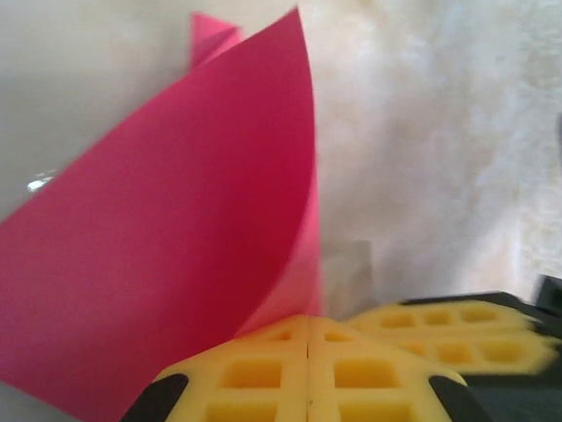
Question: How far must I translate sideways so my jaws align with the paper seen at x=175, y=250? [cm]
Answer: The off-center distance of the paper seen at x=175, y=250 from the gripper centerline is 2.8 cm to the left.

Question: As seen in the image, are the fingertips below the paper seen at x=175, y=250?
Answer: Yes.

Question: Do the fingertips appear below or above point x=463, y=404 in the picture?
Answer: The fingertips appear above point x=463, y=404 in the picture.

